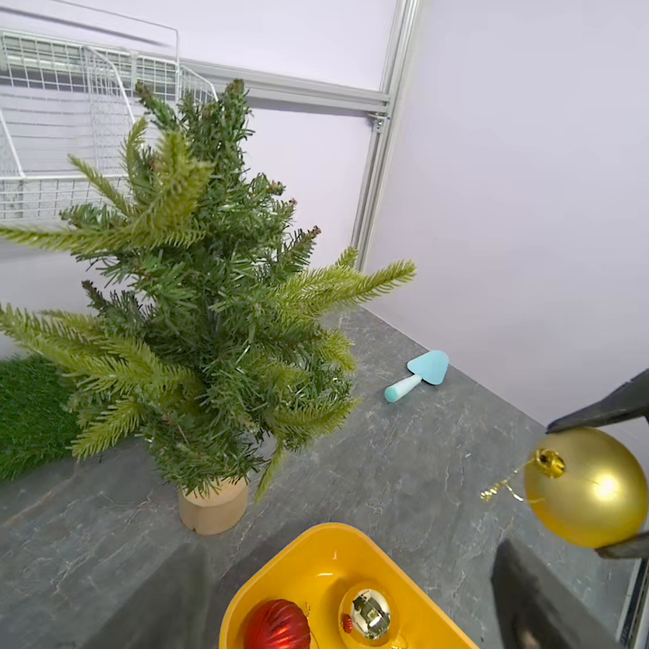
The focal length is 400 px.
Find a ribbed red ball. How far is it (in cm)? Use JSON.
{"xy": [276, 641], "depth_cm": 32.5}
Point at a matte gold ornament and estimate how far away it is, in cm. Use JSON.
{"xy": [585, 484], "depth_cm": 17.9}
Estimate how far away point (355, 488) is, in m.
0.518
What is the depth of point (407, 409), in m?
0.663
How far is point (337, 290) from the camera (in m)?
0.302
